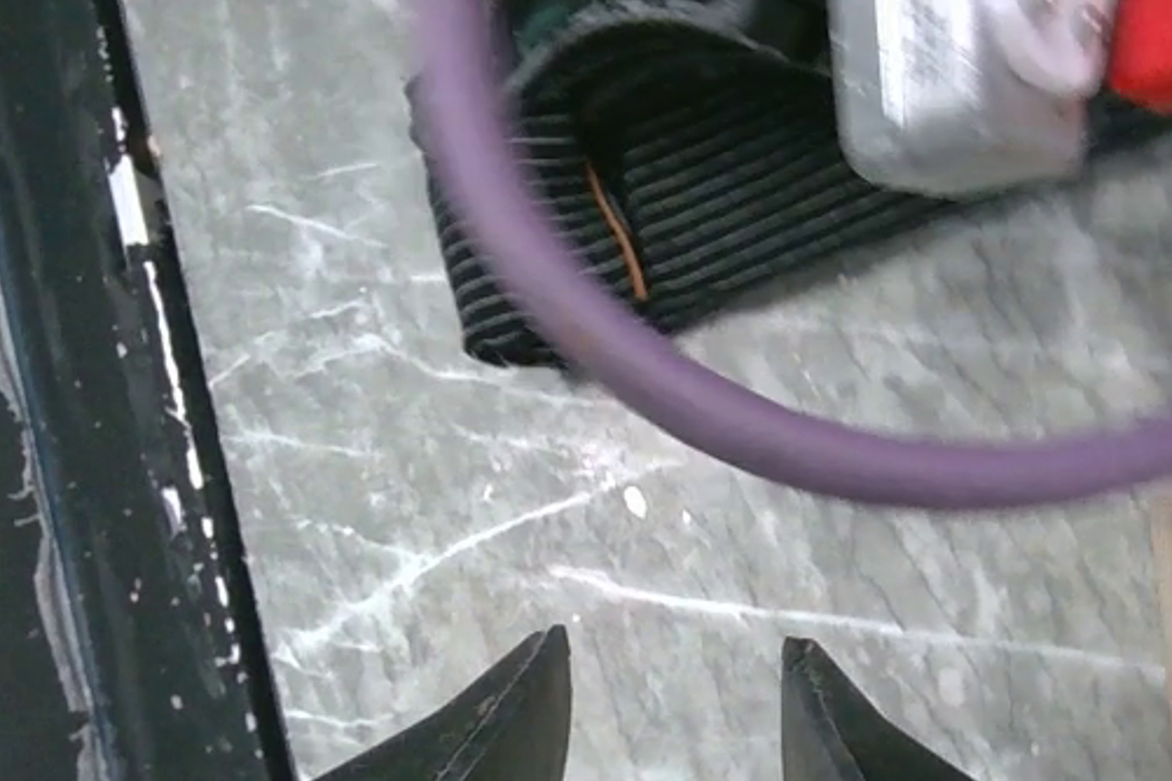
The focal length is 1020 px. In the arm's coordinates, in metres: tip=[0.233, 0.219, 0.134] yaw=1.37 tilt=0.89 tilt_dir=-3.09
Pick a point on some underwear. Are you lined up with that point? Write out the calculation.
Underwear: pixel (728, 188)
Going straight down, the gripper lands at: (828, 598)
Error right in the picture ≈ -0.023 m
Error up in the picture ≈ 0.106 m
Picture right, in the arm's axes = (cos(yaw), sin(yaw)) = (cos(1.37), sin(1.37)) = (0.199, 0.980)
Picture up, in the arm's axes = (-sin(yaw), cos(yaw)) = (-0.980, 0.199)
Move = error right · picture right + error up · picture up = -0.023 · (0.199, 0.980) + 0.106 · (-0.980, 0.199) = (-0.108, -0.001) m
New position = tip + move = (0.233, 0.219) + (-0.108, -0.001) = (0.125, 0.218) m
Length of the move = √((-0.108)² + (-0.001)²) = 0.108 m
Lined up (within 0.02 m)? 0.108 ≥ 0.02, so no
